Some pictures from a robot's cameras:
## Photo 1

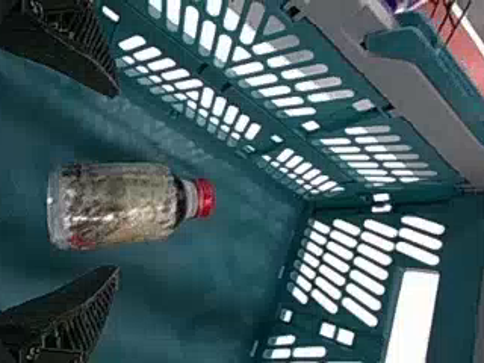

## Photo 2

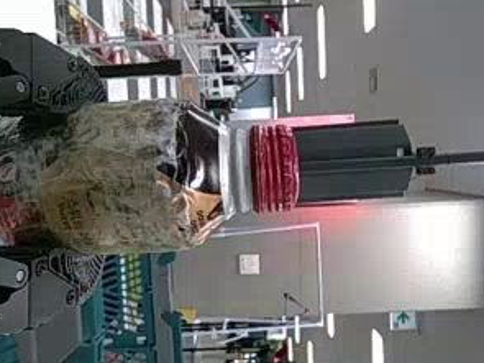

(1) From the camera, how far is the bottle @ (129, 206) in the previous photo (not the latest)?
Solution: Roughly 0.242m
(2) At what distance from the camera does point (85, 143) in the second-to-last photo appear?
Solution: Roughly 0.304m
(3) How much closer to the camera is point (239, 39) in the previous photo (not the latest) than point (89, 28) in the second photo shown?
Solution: 1.458m
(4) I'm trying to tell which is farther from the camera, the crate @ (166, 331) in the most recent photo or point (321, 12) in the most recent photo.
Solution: Point (321, 12) in the most recent photo
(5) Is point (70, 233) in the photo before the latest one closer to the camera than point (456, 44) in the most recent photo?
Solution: Yes
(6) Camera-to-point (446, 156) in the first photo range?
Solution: Roughly 0.234m
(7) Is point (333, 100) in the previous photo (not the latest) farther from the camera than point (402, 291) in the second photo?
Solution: No
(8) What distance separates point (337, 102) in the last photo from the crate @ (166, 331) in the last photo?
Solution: Roughly 5.142m
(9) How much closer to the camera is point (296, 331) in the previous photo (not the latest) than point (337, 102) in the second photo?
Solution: 4.935m
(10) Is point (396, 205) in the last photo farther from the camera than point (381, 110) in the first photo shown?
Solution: Yes
